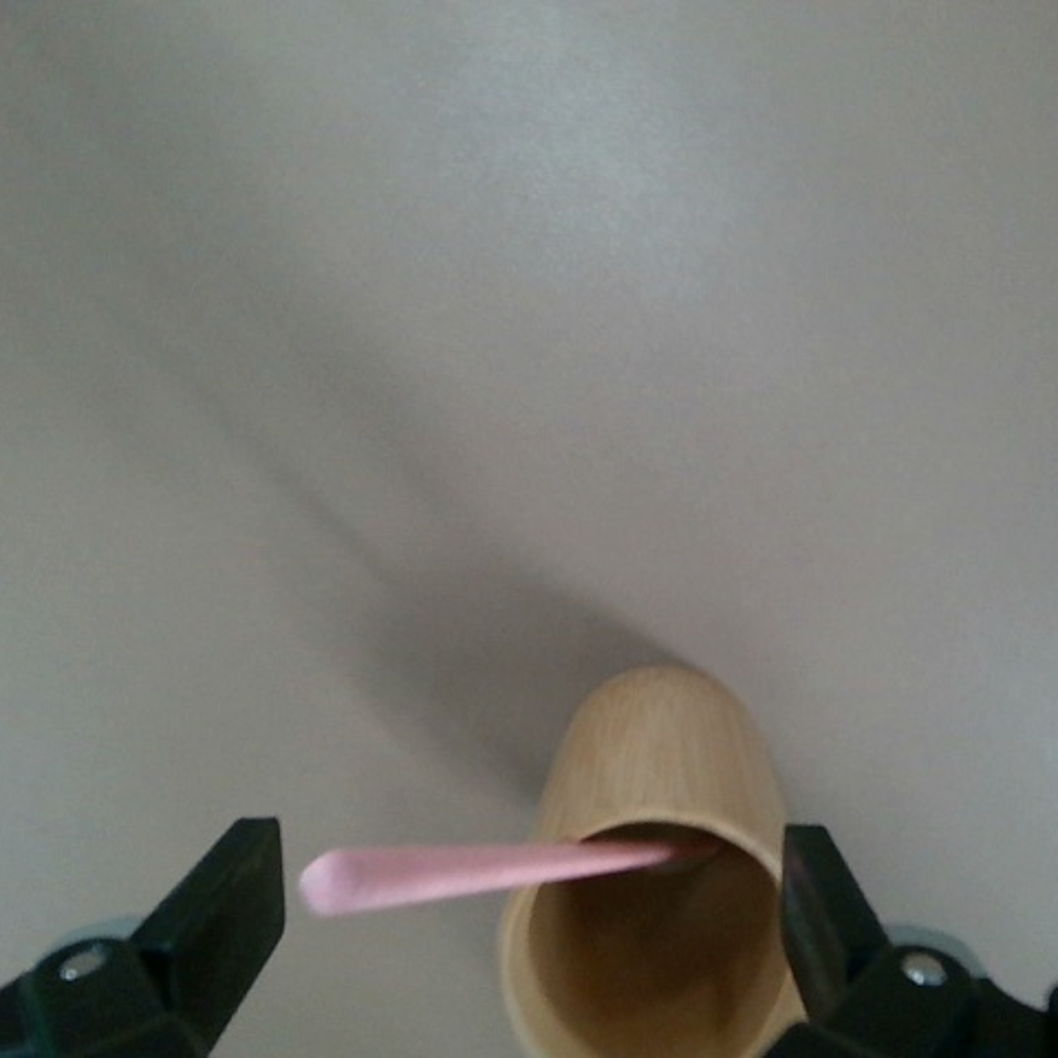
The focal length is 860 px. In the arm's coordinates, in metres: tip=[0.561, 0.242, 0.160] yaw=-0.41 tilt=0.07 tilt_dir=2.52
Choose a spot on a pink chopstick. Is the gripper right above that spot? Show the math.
Pink chopstick: pixel (349, 880)
Spot straight below the gripper: (593, 650)
Gap right in the picture ≈ -0.022 m
Gap up in the picture ≈ 0.015 m, after correcting for the viewing angle (in raw pixels, the point is below the landing spot)
Picture right, in the arm's axes = (cos(yaw), sin(yaw)) = (cos(-0.41), sin(-0.41)) = (0.917, -0.399)
Picture up, in the arm's axes = (-sin(yaw), cos(yaw)) = (0.399, 0.917)
Move = gap right * picture right + gap up * picture up = -0.022 * (0.917, -0.399) + 0.015 * (0.399, 0.917) = (-0.014, 0.023) m
Target = tip + move = (0.561, 0.242) + (-0.014, 0.023) = (0.547, 0.265) m
Distance to move = sqrt((-0.014)^2 + 0.023^2) = 0.027 m
Lined up (within 0.02 m)? 0.027 >= 0.02, so no
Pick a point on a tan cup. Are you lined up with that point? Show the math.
Tan cup: pixel (638, 964)
Spot straight below the gripper: (593, 650)
Gap right in the picture ≈ 0.017 m
Gap up in the picture ≈ -0.081 m
Picture right, in the arm's axes = (cos(yaw), sin(yaw)) = (cos(-0.41), sin(-0.41)) = (0.917, -0.399)
Picture up, in the arm's axes = (-sin(yaw), cos(yaw)) = (0.399, 0.917)
Move = gap right * picture right + gap up * picture up = 0.017 * (0.917, -0.399) + (-0.081) * (0.399, 0.917) = (-0.017, -0.081) m
Target = tip + move = (0.561, 0.242) + (-0.017, -0.081) = (0.544, 0.161) m
Distance to move = sqrt((-0.017)^2 + (-0.081)^2) = 0.083 m
Lined up (within 0.02 m)? 0.083 >= 0.02, so no
